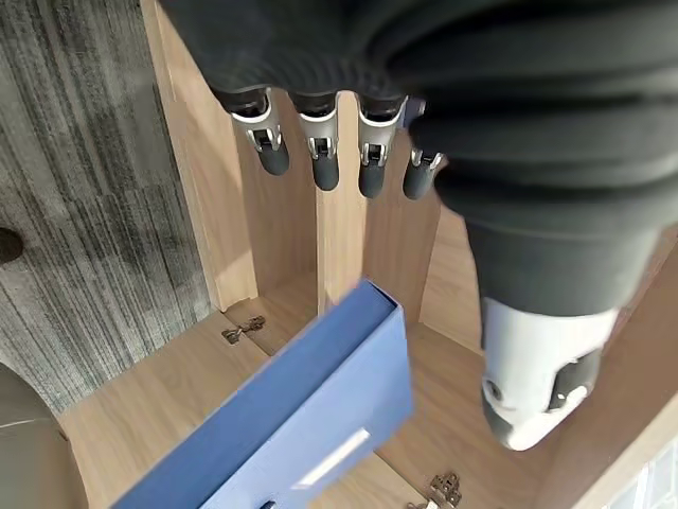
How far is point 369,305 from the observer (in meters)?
0.233

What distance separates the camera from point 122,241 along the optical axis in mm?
695

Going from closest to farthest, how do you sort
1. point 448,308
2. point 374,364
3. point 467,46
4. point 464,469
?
point 467,46 → point 374,364 → point 464,469 → point 448,308

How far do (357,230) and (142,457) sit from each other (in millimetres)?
559

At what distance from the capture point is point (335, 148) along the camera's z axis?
16.7 centimetres

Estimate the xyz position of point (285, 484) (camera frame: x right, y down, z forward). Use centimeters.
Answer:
(-5.3, 18.3, 28.6)

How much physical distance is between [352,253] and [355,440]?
0.926ft

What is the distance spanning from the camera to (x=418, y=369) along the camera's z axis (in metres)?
0.713

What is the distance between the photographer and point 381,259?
625 mm

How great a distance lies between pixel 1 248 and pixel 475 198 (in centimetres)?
76.0

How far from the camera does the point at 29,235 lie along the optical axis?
0.582 meters

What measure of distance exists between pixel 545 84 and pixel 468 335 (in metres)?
0.789

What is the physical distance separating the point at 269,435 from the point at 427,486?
1.438 ft

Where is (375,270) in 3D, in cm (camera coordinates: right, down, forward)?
(5.4, -0.2, 62.4)

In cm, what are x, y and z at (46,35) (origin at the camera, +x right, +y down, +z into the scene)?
(-46.4, -36.3, 50.4)

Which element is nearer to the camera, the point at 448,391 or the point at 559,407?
the point at 559,407

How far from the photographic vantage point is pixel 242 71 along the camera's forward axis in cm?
8.1

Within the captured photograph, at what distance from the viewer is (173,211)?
745 millimetres

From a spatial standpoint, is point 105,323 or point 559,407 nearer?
point 559,407

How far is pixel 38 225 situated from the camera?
23.11 inches

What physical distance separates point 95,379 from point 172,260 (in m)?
0.319

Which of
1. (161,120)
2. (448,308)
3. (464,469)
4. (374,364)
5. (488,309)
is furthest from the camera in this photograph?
(448,308)

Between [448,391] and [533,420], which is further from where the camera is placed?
[448,391]
